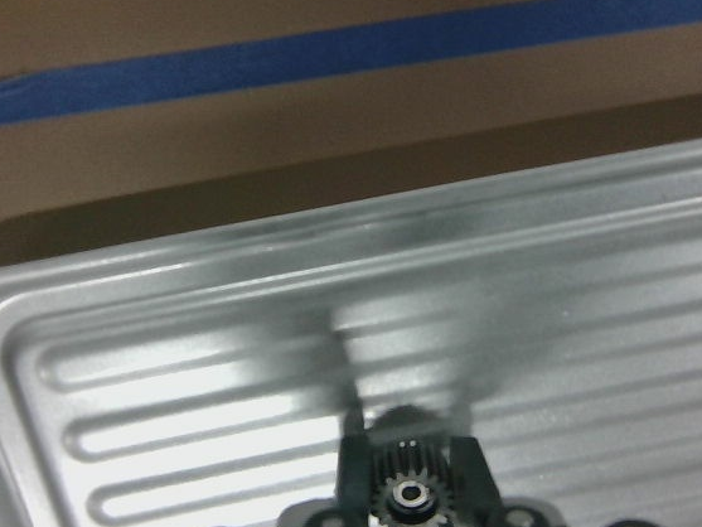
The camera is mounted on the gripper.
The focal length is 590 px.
What is the distance between the camera and pixel (576, 397)? Measure in mm. Answer: 160
how far is it pixel (586, 173) to pixel (514, 105)
Measure in mm. Answer: 24
Find the depth of pixel (322, 163). Measure in mm. Answer: 141
In this picture, how far from the camera is pixel (124, 251)? Measure in mm. Answer: 140
Work out how far pixel (431, 101) is from the camera's viewpoint. Measure in mm. Answer: 139
Camera distance of pixel (586, 173)? Measure in mm. Answer: 142
